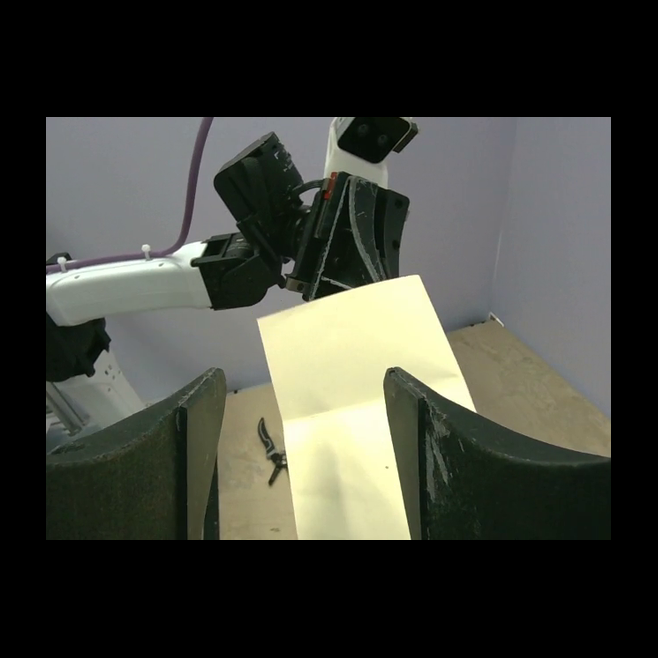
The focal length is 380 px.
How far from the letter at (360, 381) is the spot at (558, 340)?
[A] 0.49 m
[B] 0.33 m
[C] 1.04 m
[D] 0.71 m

D

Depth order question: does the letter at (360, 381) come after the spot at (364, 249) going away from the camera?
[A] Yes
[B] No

B

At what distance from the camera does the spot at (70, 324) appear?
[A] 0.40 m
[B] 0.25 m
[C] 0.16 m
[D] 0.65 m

A

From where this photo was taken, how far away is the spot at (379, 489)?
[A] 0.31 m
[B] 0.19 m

B

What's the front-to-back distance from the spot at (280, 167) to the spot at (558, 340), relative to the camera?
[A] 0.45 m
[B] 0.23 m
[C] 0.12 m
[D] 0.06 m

A

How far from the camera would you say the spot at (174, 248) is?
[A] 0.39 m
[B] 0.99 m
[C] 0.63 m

A

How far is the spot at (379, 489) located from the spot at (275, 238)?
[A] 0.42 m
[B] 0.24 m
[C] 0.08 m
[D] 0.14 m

B

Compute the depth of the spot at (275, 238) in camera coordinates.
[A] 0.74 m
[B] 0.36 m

B

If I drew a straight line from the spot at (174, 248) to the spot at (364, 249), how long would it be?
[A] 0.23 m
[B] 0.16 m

A

